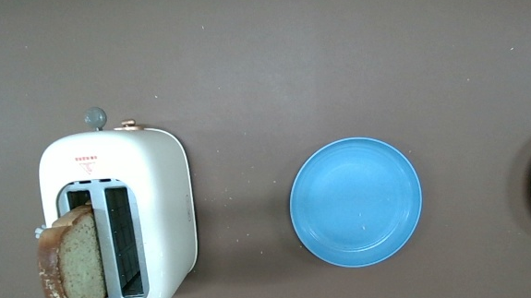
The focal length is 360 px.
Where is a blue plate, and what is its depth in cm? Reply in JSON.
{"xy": [356, 200], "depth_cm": 55.3}
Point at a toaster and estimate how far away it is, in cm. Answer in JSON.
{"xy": [128, 170], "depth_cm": 38.6}
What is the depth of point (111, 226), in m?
0.40
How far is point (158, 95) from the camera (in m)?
0.53
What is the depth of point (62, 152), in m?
0.38
